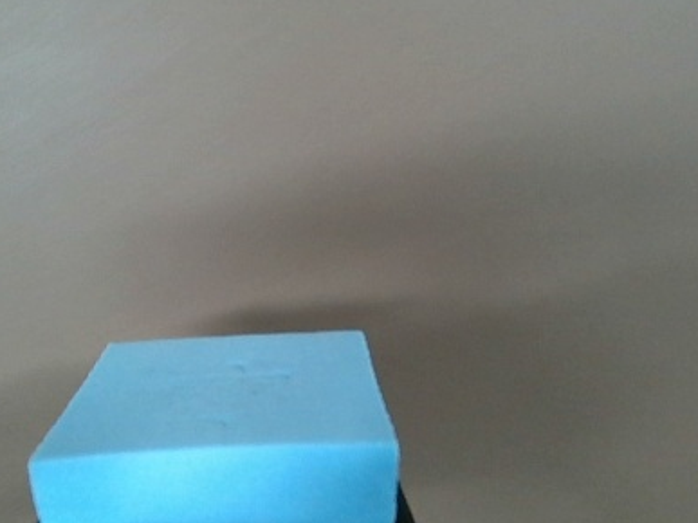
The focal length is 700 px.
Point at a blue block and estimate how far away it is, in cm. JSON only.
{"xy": [217, 475], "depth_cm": 11.5}
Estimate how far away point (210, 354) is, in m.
0.154
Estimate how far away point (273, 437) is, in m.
0.116
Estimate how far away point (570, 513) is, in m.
0.245
